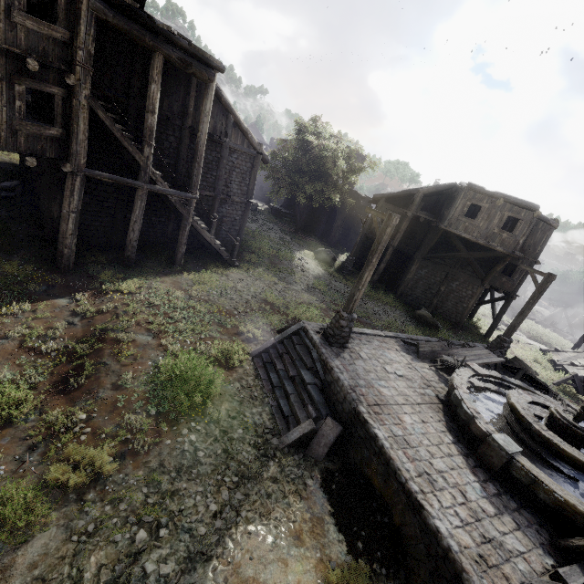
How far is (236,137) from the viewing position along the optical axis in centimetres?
1662

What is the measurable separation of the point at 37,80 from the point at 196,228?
745 cm

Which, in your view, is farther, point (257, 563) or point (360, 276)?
point (360, 276)

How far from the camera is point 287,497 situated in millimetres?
6574

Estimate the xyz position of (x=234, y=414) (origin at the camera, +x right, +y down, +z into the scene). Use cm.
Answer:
(-161, 341, 811)

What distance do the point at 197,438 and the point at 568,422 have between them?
9.97m

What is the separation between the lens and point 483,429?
7.64 meters

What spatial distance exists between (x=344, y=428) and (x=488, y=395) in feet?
18.3

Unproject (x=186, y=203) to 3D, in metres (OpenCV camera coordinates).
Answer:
(-5.03, -4.25, 13.95)

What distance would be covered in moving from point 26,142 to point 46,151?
533mm

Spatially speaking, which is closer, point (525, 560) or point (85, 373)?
point (525, 560)

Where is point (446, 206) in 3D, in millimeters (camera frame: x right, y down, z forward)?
(11397, -6287, 21516)

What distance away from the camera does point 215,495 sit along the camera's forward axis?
6.09m

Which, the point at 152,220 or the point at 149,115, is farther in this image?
the point at 152,220

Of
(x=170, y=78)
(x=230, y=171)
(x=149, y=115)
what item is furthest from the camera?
(x=230, y=171)

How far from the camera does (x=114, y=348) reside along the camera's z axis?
8.86 m

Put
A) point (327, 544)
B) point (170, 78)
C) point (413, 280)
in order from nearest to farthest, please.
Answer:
point (327, 544) < point (170, 78) < point (413, 280)

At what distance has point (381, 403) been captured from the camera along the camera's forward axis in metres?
8.31

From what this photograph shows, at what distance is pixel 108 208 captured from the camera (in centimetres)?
1383

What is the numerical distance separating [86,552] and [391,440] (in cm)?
625

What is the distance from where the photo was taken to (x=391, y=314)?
67.1 feet

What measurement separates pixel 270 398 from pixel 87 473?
188 inches

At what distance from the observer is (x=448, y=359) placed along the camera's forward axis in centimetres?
1152
